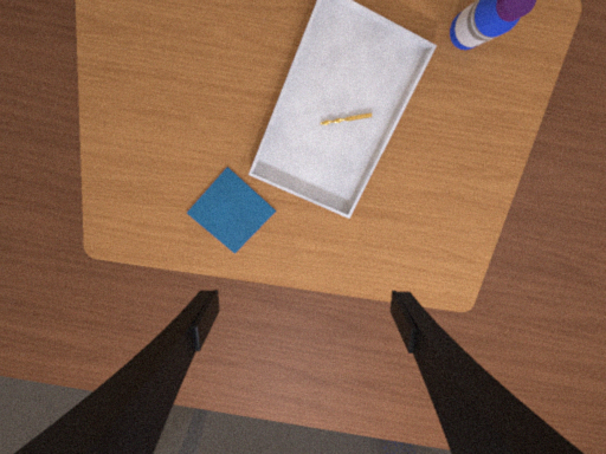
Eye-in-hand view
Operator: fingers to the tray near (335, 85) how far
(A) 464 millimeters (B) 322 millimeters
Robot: B
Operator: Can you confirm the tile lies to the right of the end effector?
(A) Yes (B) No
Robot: B
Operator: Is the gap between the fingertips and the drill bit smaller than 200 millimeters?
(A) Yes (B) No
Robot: B
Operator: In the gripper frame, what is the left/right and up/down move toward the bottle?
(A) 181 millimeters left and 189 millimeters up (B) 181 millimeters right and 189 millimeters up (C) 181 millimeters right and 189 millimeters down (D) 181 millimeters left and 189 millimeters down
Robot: B
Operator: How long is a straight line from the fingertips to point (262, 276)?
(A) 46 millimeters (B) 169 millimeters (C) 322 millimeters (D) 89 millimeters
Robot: C
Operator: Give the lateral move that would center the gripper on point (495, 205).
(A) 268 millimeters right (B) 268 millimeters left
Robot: A
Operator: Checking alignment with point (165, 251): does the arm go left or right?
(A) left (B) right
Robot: A
